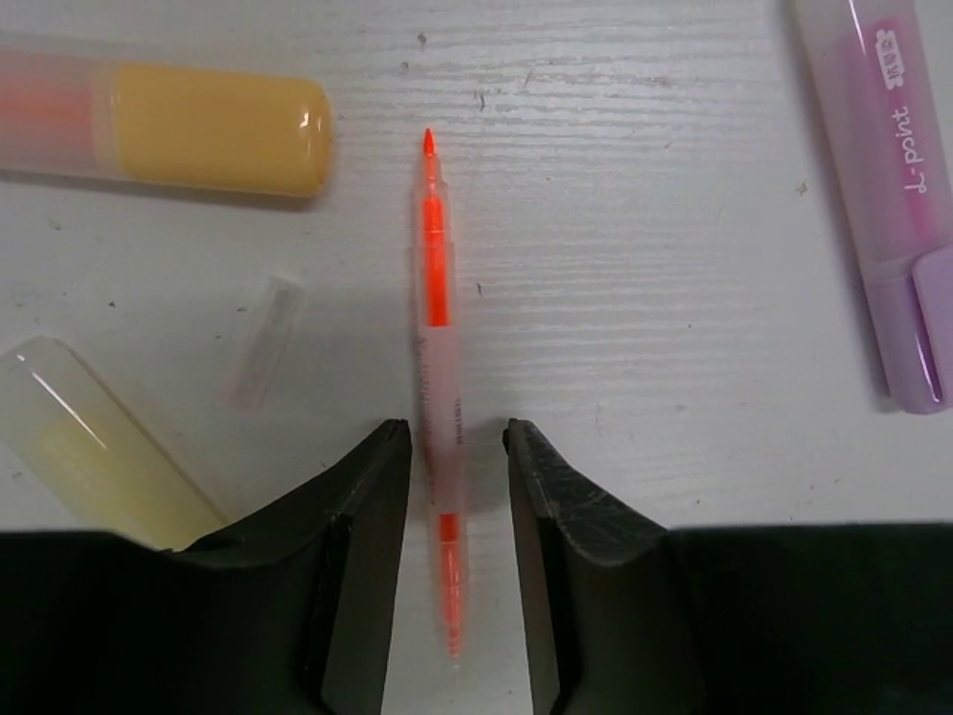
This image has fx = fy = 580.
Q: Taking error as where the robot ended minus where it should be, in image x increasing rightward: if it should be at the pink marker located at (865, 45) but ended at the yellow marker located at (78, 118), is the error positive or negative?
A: Negative
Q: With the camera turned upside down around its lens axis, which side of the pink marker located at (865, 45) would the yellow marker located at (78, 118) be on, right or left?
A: Right
